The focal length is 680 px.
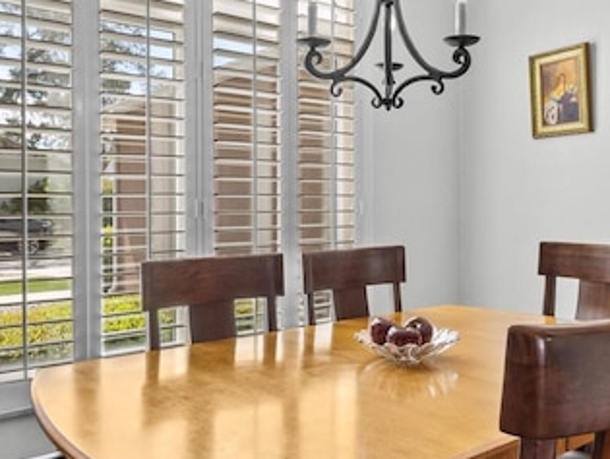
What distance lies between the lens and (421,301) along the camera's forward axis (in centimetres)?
374

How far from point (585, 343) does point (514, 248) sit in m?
2.93

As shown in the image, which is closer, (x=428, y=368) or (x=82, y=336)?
(x=428, y=368)

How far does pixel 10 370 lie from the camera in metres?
2.43

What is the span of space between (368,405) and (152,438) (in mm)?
442

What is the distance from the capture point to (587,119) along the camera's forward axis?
326 centimetres

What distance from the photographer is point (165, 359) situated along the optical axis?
1.83 metres

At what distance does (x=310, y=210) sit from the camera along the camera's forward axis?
3.22 metres

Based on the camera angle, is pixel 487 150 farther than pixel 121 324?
Yes

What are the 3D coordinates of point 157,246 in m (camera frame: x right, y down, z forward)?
(-0.58, 0.07, 2.74)

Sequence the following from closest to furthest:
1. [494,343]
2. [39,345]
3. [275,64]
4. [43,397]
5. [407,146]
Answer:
[43,397]
[494,343]
[39,345]
[275,64]
[407,146]

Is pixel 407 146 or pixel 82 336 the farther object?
pixel 407 146

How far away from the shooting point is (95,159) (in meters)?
2.58

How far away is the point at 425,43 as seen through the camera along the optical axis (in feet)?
12.1

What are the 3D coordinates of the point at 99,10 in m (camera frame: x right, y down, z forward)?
(-0.76, -0.82, 2.57)

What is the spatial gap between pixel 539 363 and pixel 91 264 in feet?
6.82

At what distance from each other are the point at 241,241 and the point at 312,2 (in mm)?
1311

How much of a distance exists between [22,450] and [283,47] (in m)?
1.94

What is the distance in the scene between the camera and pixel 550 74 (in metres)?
3.43

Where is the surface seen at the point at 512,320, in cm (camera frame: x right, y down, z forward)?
(72, 31, 230)

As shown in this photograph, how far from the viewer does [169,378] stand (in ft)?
5.42

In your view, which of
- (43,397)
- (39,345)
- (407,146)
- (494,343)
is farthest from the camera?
(407,146)

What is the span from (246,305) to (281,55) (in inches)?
44.7
